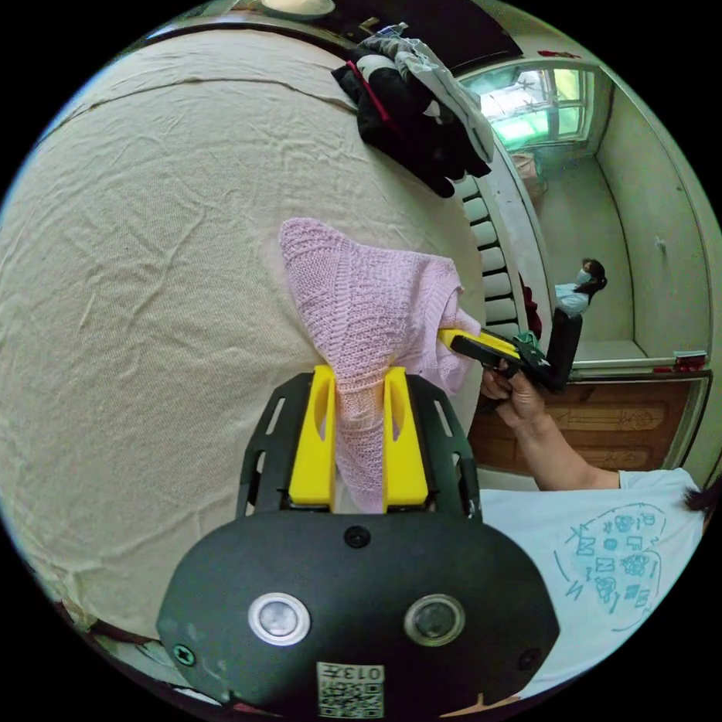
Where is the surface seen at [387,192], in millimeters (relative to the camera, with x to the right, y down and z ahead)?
(43, -275, 292)

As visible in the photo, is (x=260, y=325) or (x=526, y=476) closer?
(x=260, y=325)

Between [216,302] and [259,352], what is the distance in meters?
0.051

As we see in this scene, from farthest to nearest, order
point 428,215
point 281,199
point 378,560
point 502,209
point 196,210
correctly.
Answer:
1. point 502,209
2. point 428,215
3. point 281,199
4. point 196,210
5. point 378,560

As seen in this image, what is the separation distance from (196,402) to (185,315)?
0.062m

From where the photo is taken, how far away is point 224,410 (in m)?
0.137

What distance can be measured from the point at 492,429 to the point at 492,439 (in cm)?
8.9

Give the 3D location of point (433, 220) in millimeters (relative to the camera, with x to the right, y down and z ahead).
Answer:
(153, -300, 395)

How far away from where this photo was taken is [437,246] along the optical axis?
0.389 metres

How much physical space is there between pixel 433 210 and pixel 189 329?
0.503 metres

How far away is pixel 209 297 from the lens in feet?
0.439

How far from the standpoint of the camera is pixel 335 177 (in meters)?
0.220

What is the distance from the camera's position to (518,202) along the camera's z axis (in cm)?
67.9

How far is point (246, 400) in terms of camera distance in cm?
14.8

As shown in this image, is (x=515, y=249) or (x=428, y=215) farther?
(x=515, y=249)

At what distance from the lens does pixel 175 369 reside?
116mm

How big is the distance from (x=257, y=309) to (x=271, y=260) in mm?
46

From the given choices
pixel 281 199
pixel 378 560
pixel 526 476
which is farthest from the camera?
pixel 526 476

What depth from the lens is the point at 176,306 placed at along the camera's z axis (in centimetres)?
11.7

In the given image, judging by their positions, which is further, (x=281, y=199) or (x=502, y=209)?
(x=502, y=209)

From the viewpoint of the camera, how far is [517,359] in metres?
0.221

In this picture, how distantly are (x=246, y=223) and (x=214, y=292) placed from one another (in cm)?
7.1

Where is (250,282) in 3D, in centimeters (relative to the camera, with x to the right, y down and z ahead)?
(-8.8, -6.3, 15.6)
